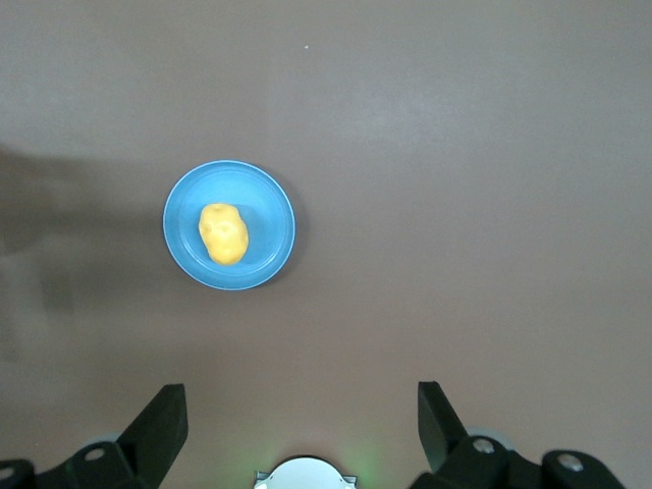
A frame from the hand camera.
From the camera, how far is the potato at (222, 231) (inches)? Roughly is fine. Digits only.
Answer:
22
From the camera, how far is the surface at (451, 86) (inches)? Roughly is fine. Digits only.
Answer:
23
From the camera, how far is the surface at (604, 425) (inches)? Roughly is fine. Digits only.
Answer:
27
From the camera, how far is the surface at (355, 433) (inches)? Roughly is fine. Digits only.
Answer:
27
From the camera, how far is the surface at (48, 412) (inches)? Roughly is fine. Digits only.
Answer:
27
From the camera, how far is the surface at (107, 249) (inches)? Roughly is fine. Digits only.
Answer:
24
